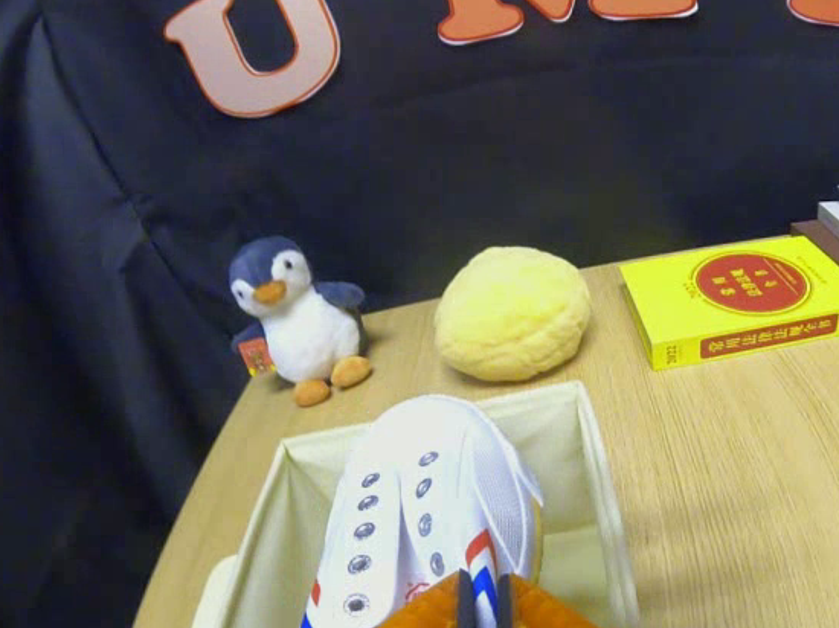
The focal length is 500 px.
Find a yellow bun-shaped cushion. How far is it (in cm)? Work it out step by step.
Position in the image: (511, 313)
Edges: (435, 315), (591, 315)
Apparent size = 591 - 435 = 156 px
True size ~ 15.7 cm
Distance from the camera = focal length * true size / apparent size = 500 * 15.7 / 156 = 50.3 cm
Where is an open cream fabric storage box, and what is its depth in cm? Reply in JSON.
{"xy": [612, 520], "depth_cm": 18.7}
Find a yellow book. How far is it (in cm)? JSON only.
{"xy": [742, 296], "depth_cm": 48.7}
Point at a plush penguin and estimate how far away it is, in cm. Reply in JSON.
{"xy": [296, 319], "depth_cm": 55.7}
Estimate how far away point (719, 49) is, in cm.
50.2
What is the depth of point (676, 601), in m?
0.292
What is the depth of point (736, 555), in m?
0.306
